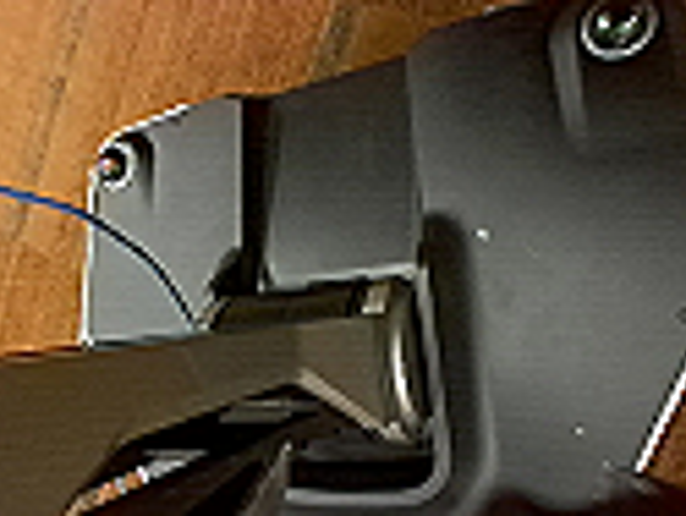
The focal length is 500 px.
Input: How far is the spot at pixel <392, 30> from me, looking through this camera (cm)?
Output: 76.7 centimeters.
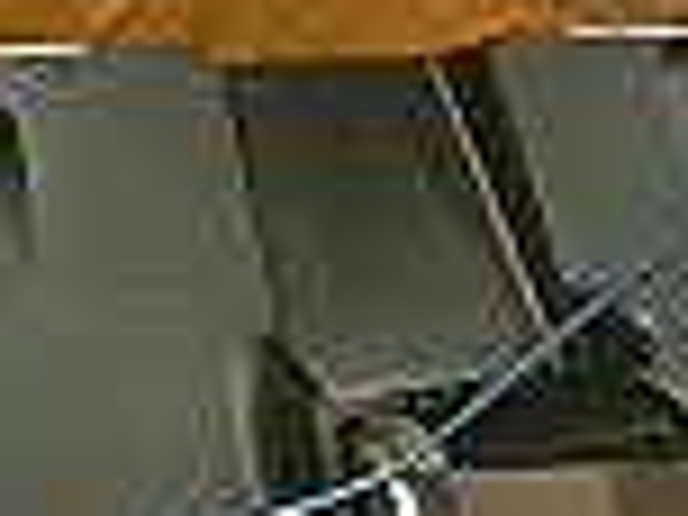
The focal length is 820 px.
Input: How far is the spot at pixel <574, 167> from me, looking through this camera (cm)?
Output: 58.0 centimeters.
